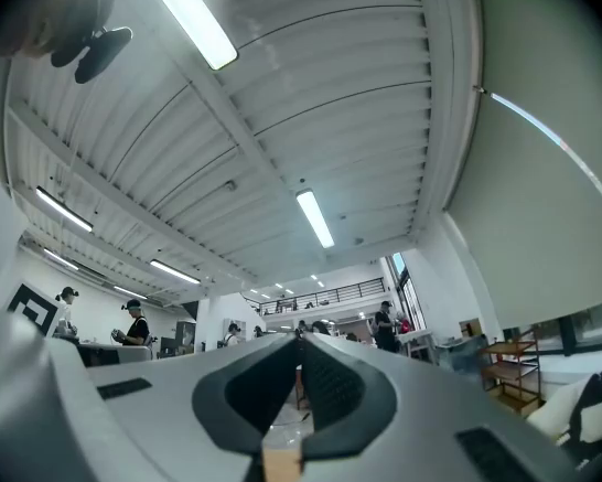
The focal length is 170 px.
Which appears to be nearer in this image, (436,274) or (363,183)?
(363,183)

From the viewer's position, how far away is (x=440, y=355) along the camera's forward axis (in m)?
1.469

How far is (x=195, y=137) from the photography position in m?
1.306

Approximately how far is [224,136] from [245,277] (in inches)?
121.04

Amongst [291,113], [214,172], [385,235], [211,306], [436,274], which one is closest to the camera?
[291,113]

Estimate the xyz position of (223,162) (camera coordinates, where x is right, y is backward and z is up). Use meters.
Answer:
(-0.812, -1.584, 0.833)

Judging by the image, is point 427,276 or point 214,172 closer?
point 214,172

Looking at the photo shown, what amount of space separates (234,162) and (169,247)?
2.221 metres

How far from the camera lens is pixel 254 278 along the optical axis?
3977 mm

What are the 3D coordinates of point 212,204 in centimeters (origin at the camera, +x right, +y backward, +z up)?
(-116.2, -202.0, 48.9)

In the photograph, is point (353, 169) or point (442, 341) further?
point (442, 341)

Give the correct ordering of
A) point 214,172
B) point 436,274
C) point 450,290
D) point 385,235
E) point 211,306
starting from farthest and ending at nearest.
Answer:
point 211,306, point 385,235, point 436,274, point 450,290, point 214,172

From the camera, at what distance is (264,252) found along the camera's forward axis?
3099 mm

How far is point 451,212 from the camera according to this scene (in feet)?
6.288

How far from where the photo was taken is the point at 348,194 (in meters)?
2.163

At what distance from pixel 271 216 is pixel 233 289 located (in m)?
2.695

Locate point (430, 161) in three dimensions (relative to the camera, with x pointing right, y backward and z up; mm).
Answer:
(1567, -1636, 988)

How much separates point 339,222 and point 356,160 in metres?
1.068

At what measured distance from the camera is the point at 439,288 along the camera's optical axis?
2.347 m

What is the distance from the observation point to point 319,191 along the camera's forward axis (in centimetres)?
207.4

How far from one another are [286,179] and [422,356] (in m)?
4.495

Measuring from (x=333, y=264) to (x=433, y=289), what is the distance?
207.1 centimetres

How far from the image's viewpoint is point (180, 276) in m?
2.871
